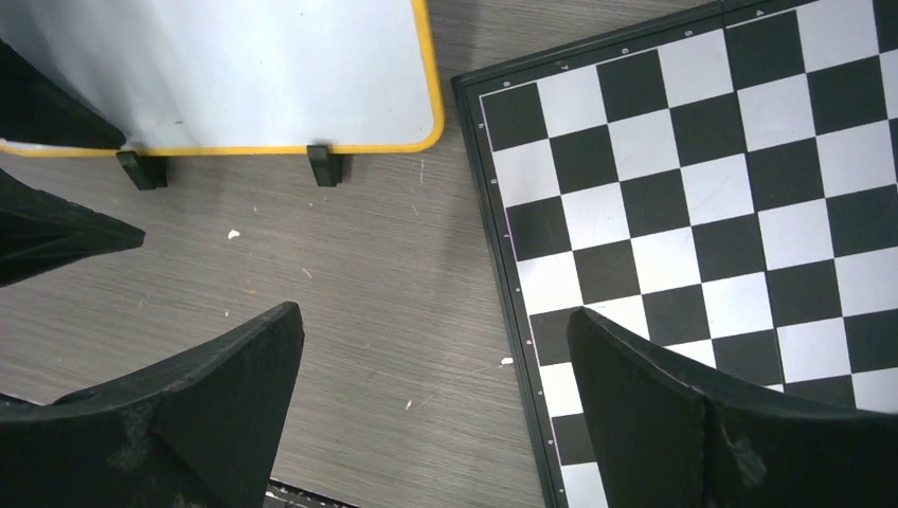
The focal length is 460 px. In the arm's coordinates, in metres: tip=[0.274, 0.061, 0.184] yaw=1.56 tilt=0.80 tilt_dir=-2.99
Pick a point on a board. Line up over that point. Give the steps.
Board: at (681, 142)
Going straight down, the gripper lands at: (479, 265)
Gap right in the image: about 0.121 m
Gap up in the image: about 0.077 m
Image right, in the arm's axes = (cos(yaw), sin(yaw)) = (cos(1.56), sin(1.56)) = (0.011, 1.000)
Image up, in the arm's axes = (-sin(yaw), cos(yaw)) = (-1.000, 0.011)
Move = gap right * image right + gap up * image up = 0.121 * (0.011, 1.000) + 0.077 * (-1.000, 0.011) = (-0.076, 0.122) m
Goal = tip + move = (0.274, 0.061) + (-0.076, 0.122) = (0.198, 0.183) m
Distance to move = sqrt((-0.076)^2 + 0.122^2) = 0.144 m
Already lined up (within 0.02 m)? 0.144 >= 0.02, so no
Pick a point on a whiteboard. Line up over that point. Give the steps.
Whiteboard: at (216, 76)
Going straight down, the gripper lands at: (479, 265)
Gap right in the image: about -0.148 m
Gap up in the image: about 0.114 m
Image right, in the arm's axes = (cos(yaw), sin(yaw)) = (cos(1.56), sin(1.56)) = (0.011, 1.000)
Image up, in the arm's axes = (-sin(yaw), cos(yaw)) = (-1.000, 0.011)
Move = gap right * image right + gap up * image up = -0.148 * (0.011, 1.000) + 0.114 * (-1.000, 0.011) = (-0.116, -0.147) m
Goal = tip + move = (0.274, 0.061) + (-0.116, -0.147) = (0.158, -0.086) m
Distance to move = sqrt((-0.116)^2 + (-0.147)^2) = 0.187 m
Already lined up (within 0.02 m)? 0.187 >= 0.02, so no
